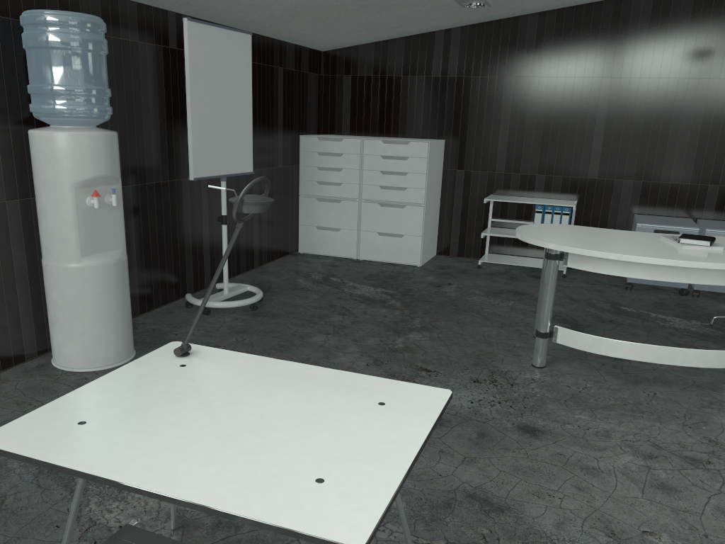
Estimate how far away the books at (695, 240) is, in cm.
339.2
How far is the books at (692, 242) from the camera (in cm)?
344.2
